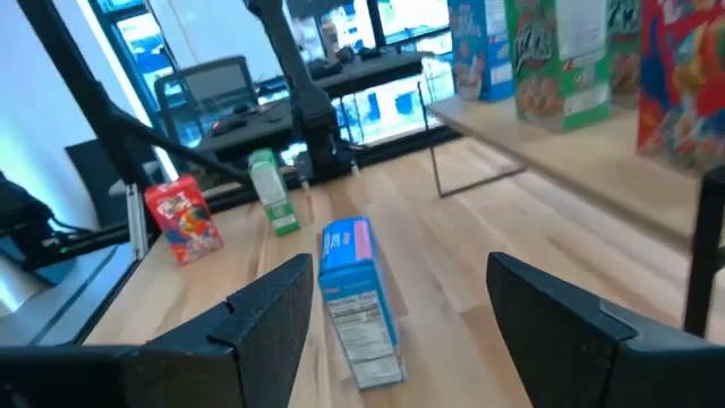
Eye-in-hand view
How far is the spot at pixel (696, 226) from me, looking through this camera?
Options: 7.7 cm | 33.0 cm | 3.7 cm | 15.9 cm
15.9 cm
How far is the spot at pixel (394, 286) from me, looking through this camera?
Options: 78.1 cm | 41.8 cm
41.8 cm
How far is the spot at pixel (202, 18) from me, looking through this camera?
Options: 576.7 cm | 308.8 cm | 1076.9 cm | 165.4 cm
308.8 cm
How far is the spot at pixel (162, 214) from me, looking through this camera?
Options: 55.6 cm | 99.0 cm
55.6 cm
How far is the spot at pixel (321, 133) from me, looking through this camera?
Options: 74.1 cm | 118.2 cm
74.1 cm
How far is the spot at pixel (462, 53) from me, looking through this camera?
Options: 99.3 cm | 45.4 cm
45.4 cm
